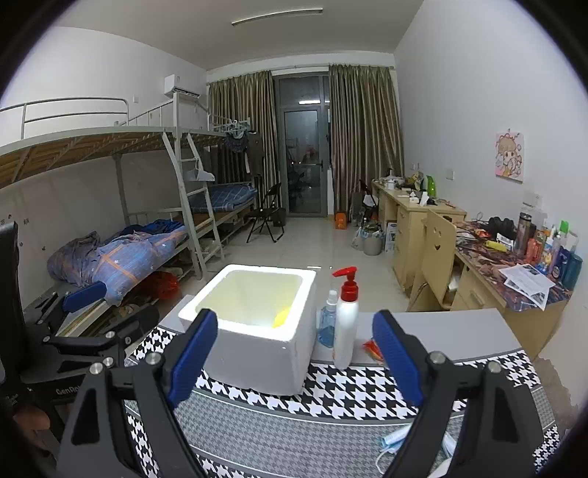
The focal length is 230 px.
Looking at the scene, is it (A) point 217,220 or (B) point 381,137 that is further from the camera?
(B) point 381,137

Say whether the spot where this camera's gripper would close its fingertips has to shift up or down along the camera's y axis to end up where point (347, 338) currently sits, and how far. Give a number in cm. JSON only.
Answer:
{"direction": "down", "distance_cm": 10.6}

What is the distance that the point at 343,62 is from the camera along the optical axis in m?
2.710

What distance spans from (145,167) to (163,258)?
1614 mm

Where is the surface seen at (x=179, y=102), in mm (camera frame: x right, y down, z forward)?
(-1819, -2363, 2673)

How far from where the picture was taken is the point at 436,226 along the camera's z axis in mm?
1015

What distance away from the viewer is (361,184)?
116.35 inches

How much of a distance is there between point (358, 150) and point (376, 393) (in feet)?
11.894

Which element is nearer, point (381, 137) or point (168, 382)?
point (168, 382)

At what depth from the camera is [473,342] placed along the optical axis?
0.361 meters

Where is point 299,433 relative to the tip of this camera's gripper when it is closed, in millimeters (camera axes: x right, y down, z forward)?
(7, 239, 129)

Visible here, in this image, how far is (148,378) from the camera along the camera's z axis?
0.195 ft

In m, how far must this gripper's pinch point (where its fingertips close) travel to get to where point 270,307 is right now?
0.315

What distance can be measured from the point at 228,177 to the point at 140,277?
120.32 inches

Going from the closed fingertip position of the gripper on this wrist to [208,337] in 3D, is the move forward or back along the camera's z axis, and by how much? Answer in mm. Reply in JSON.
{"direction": "back", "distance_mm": 27}

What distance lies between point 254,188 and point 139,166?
1.938 m

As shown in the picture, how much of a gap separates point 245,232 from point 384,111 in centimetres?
302.4

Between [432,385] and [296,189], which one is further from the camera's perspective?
[296,189]

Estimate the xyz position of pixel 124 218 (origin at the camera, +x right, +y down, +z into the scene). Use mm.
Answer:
(-1953, -376, 2045)

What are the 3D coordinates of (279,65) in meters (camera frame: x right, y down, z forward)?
(-0.251, -3.185, 2.905)

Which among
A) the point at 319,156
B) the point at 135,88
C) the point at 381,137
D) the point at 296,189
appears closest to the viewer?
the point at 135,88

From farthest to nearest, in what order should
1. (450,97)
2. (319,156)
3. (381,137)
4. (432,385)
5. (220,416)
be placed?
(319,156)
(381,137)
(450,97)
(220,416)
(432,385)

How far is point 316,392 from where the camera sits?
330 millimetres

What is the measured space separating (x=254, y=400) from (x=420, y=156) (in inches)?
122.23

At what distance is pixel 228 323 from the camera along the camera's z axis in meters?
0.279

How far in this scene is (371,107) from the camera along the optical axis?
9.701ft

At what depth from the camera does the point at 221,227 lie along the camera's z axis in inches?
124.98
